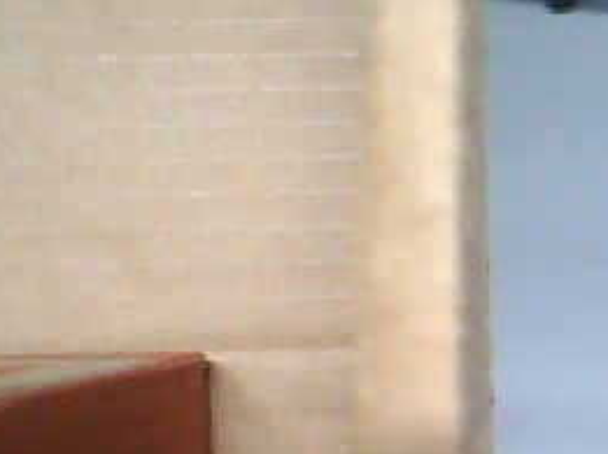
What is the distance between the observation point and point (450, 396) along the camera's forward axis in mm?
85

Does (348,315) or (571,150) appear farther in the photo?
(571,150)

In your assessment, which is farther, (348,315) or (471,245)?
(348,315)

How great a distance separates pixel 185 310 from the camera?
10.90 inches

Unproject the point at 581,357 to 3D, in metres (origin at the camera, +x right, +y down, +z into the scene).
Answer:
(0.283, 0.134, 1.153)

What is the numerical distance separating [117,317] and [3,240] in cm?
3.2

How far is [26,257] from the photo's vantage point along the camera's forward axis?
11.13 inches

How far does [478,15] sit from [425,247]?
2.3 cm

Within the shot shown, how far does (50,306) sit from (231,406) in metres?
0.050

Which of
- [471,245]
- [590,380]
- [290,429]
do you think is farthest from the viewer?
[590,380]

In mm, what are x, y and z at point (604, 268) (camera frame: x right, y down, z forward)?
(302, 42, 1133)

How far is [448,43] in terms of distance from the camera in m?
0.092

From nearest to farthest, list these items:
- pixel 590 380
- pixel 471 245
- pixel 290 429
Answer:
pixel 471 245 < pixel 290 429 < pixel 590 380

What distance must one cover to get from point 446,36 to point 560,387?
109.9 cm

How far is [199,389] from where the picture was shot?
0.879ft

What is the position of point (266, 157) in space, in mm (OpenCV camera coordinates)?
(-9, -17, 276)

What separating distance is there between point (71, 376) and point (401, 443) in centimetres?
15.6

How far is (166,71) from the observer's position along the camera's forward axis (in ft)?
0.924

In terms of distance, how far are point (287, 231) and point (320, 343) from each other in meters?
0.028

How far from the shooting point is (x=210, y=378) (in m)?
0.275

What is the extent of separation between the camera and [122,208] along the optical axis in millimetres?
280

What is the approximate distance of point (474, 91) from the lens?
3.77 inches
